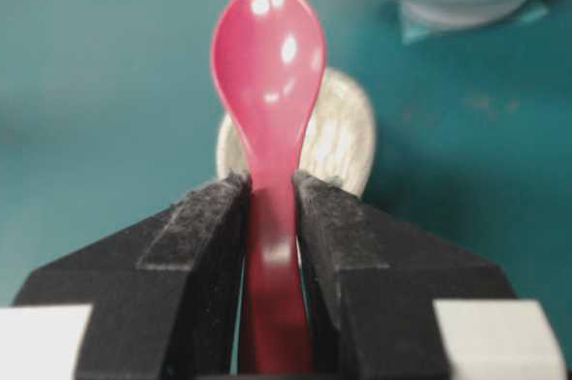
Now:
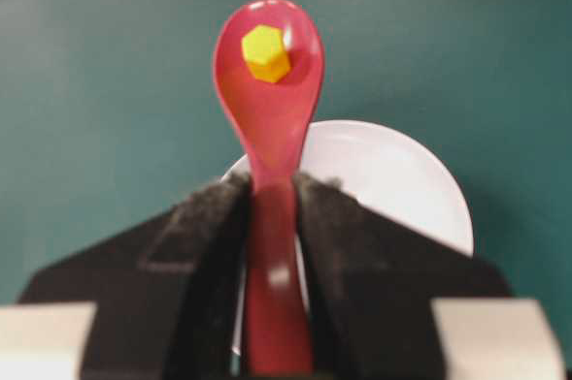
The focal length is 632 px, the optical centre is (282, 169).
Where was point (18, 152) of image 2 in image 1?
out of view
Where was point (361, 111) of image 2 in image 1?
out of view
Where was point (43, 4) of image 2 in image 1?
out of view
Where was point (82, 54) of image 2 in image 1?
out of view
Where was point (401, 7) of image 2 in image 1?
out of view
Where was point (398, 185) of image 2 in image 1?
out of view
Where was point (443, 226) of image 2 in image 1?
out of view
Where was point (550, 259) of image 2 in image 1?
out of view
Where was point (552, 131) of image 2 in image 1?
out of view
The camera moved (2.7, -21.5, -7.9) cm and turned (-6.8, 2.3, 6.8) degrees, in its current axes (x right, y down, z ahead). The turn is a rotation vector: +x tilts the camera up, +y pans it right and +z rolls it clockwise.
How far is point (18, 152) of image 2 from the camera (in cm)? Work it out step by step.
In image 1: out of view, so can't triangulate
Depth: about 51.2 cm
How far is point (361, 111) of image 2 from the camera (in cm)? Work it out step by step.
In image 1: out of view, so can't triangulate
Depth: about 45.6 cm
